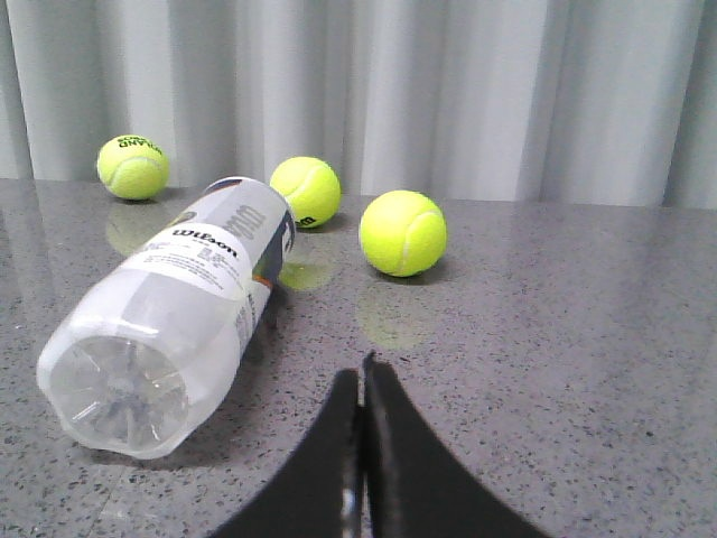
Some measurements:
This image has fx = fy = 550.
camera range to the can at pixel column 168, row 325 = 219 millimeters.
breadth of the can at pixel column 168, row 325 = 73 millimeters.
